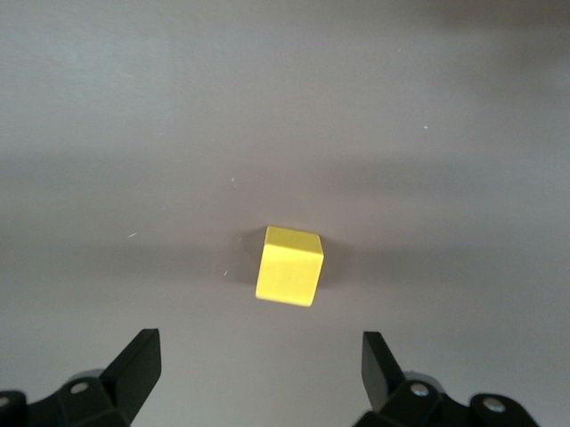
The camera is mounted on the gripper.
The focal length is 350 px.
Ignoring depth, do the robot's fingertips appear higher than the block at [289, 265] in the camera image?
no
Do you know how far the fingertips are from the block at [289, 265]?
12.2 centimetres
